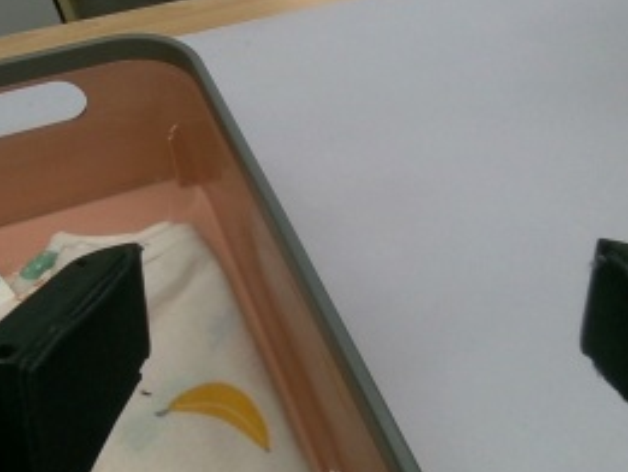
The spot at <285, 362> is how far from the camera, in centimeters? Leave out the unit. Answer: 22.4
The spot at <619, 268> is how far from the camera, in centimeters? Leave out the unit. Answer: 8.1
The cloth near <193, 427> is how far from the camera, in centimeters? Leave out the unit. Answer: 20.9
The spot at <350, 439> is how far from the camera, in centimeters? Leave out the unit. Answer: 15.9
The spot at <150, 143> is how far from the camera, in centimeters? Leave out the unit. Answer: 28.2
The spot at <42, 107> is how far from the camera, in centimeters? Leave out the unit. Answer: 34.9
